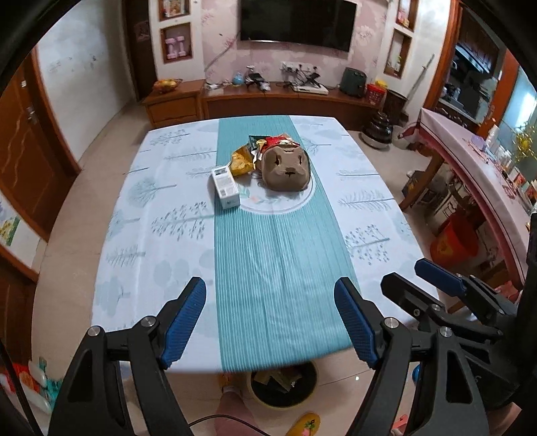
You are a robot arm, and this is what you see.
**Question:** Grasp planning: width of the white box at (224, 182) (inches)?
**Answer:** 1.5 in

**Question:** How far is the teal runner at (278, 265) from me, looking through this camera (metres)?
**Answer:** 0.320 m

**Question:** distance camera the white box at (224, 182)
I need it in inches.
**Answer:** 14.6 in

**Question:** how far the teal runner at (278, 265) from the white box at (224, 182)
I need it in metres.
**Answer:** 0.180 m

